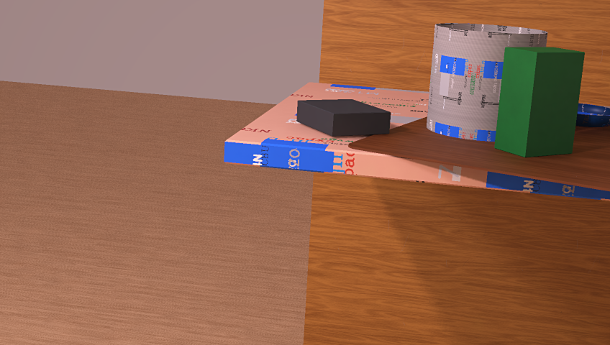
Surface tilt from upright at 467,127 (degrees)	1°
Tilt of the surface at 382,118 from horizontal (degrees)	90°
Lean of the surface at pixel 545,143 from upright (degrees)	0°
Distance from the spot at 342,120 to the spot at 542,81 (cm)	22.7 cm
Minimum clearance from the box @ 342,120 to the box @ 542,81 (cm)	12.7 cm
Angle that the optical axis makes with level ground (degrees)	13°
